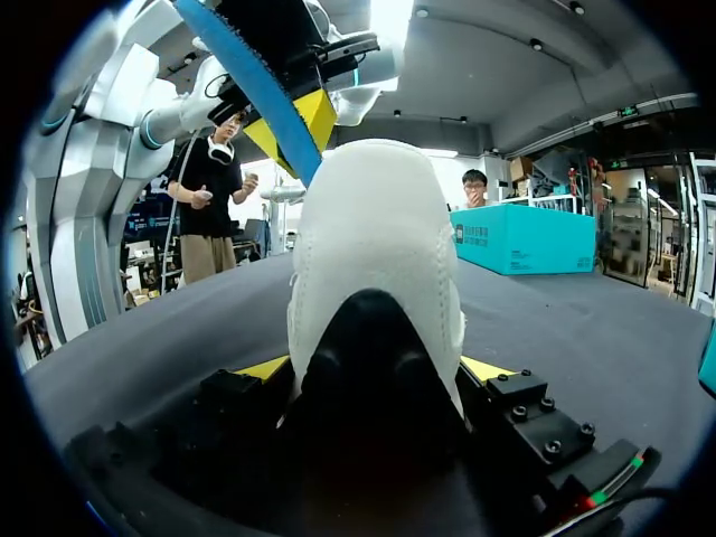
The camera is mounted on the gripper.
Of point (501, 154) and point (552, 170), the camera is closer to point (552, 170).
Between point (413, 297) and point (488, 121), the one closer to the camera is point (413, 297).
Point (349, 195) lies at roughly 80 mm from the camera.
